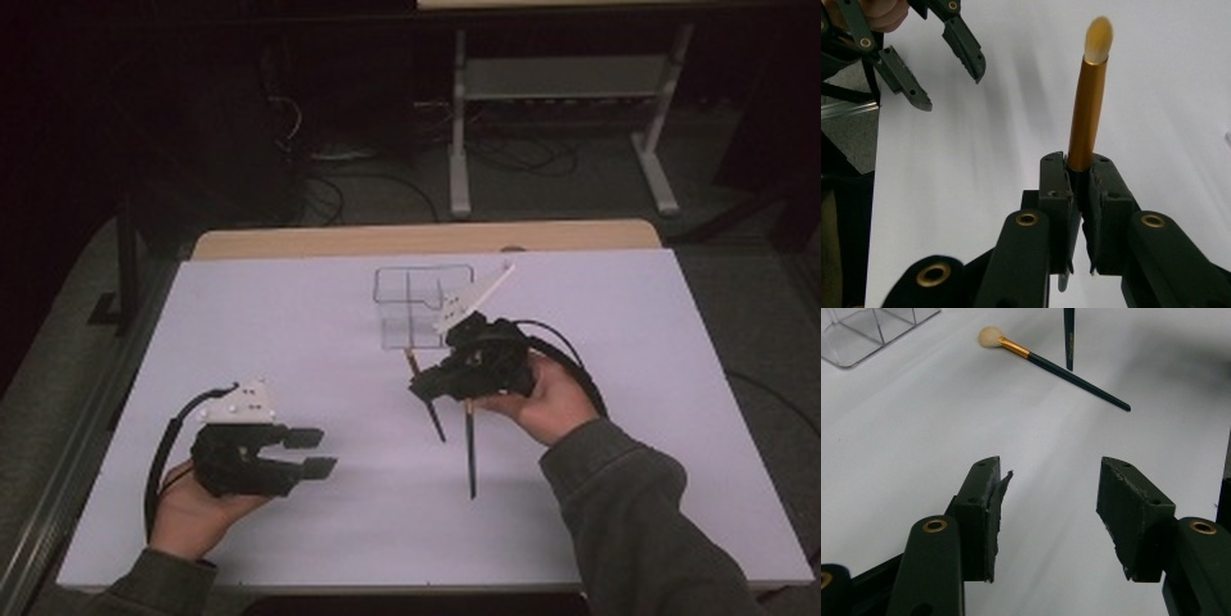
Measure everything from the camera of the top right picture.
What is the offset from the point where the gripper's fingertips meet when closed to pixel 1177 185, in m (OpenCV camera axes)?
(0.101, 0.018, 0.097)

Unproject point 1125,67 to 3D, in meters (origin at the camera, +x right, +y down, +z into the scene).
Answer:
(0.101, -0.088, 0.277)

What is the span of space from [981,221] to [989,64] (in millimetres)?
176

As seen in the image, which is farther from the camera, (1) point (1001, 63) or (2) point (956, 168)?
(1) point (1001, 63)

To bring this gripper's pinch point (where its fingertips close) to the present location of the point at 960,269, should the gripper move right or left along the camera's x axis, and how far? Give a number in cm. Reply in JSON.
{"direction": "left", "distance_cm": 3.0}

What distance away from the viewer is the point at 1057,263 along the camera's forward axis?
7.6 cm

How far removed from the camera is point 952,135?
27.5cm

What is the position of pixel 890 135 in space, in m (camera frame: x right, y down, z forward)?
(-0.135, -0.019, 0.289)

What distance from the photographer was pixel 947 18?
19.1 cm

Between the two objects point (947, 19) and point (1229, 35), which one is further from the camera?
point (1229, 35)

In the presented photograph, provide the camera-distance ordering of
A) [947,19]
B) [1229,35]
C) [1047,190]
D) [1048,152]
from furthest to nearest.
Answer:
[1229,35] > [1048,152] > [947,19] > [1047,190]

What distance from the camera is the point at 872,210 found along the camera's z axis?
250mm

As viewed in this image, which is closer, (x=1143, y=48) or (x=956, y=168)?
(x=956, y=168)

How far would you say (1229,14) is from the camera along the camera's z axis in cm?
28.7

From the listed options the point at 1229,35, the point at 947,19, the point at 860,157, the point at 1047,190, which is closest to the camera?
the point at 1047,190

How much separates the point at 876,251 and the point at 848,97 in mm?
1247

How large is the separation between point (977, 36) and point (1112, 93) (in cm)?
18.0

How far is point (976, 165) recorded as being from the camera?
25.3cm

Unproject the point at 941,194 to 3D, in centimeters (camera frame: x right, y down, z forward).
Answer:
(-7.2, 3.5, 24.5)

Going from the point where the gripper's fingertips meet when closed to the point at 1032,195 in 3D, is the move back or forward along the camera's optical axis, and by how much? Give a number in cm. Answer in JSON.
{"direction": "back", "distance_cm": 2.2}

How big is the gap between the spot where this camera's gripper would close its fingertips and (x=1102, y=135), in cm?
14.4

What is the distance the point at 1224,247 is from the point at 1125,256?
16.1 cm

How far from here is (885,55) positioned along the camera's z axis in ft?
0.57

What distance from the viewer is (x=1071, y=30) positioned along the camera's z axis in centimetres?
31.8

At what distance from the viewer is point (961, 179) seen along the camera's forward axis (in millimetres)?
249

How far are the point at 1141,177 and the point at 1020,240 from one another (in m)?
0.18

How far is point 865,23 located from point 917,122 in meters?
0.13
